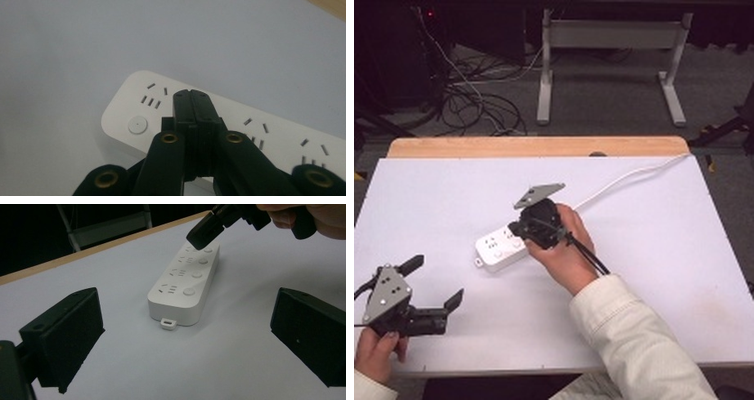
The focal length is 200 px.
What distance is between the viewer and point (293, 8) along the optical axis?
10.99 inches

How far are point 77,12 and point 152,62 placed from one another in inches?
5.57

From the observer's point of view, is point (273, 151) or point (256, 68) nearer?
point (273, 151)

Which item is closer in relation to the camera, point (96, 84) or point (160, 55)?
point (96, 84)

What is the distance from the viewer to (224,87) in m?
0.210

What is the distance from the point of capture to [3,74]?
213 millimetres

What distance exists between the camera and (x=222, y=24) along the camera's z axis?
259mm

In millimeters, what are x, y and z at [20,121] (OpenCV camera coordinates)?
(-148, 23, 186)

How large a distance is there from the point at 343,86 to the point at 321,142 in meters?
0.106

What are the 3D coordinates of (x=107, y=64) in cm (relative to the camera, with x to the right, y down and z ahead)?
(-7.6, -3.9, 22.3)

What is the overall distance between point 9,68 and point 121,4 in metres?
0.165

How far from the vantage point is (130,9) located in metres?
0.274

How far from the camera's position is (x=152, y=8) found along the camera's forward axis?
0.904ft

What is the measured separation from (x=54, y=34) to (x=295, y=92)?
0.294 m

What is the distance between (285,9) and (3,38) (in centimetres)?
38.1

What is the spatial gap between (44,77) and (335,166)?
0.905ft

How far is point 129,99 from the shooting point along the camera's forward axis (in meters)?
0.165

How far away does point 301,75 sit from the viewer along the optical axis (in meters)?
0.218

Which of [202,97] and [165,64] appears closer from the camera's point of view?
[202,97]

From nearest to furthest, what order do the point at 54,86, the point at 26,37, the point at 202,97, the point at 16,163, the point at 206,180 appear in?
the point at 202,97 < the point at 206,180 < the point at 16,163 < the point at 54,86 < the point at 26,37

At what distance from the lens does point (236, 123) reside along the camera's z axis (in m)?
0.155

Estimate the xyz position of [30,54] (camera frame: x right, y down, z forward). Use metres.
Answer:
(-0.170, -0.052, 0.229)

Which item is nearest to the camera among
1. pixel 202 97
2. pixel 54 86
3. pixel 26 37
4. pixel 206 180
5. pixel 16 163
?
pixel 202 97
